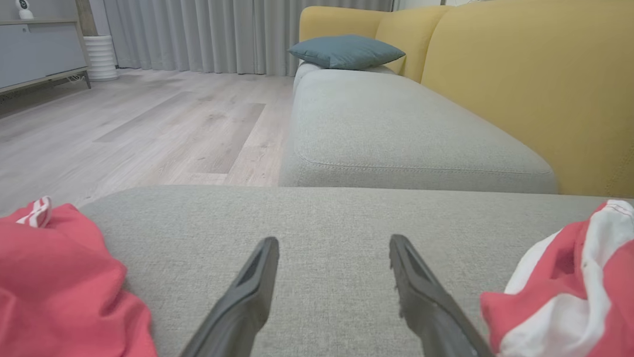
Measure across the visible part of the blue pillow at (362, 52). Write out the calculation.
True size ≈ 63.2 cm
Endpoints: (289, 52), (402, 52)
Apparent size = 402 - 289 = 113 px
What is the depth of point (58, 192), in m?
0.965
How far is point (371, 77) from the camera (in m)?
1.204
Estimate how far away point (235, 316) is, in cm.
7.1
